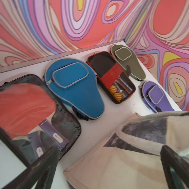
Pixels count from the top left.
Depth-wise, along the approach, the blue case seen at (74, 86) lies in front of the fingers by 33.4 centimeters.
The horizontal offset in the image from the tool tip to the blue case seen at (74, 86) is 13.8 centimeters to the left.
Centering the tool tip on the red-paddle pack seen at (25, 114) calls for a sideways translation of 25.4 centimeters to the left.
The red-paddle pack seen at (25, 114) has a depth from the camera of 32.4 centimeters.
